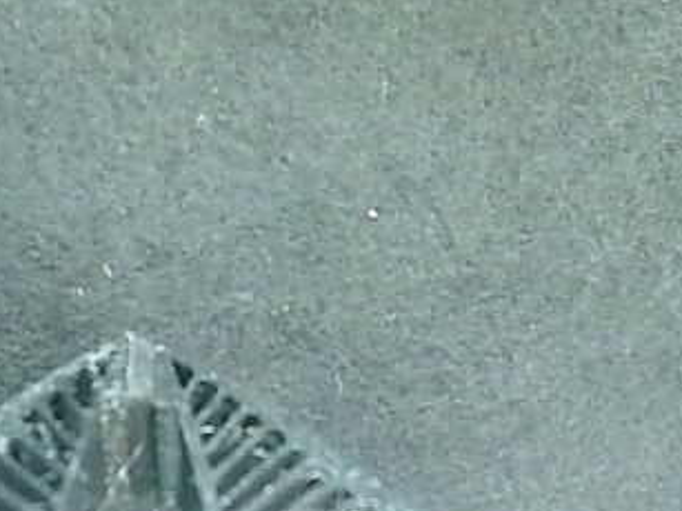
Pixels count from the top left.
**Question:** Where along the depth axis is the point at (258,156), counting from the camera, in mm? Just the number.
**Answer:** 147

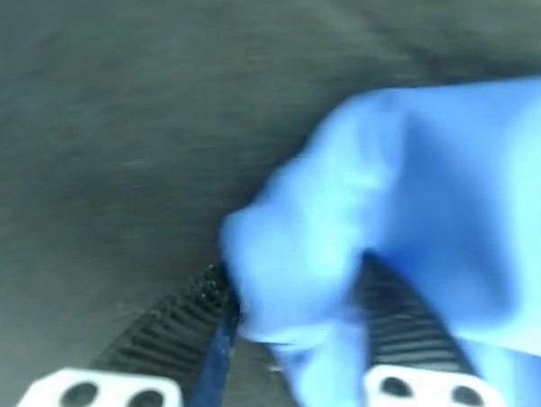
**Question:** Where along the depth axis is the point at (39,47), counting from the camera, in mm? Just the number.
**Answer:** 136

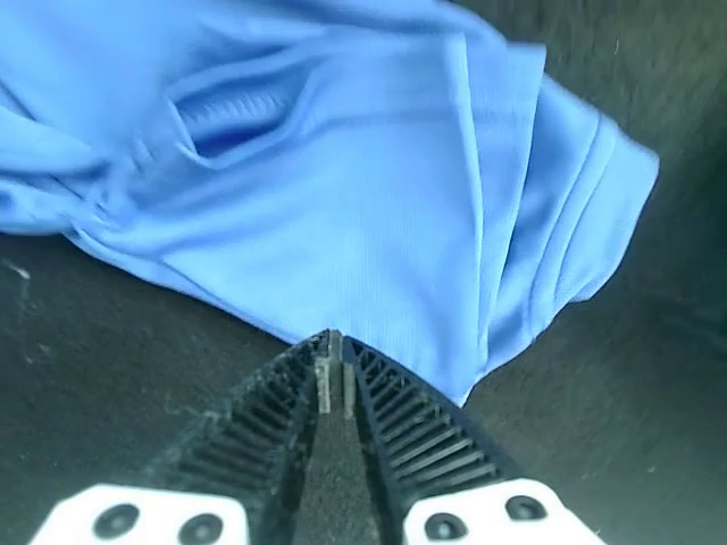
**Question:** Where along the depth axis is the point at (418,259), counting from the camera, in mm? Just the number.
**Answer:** 187

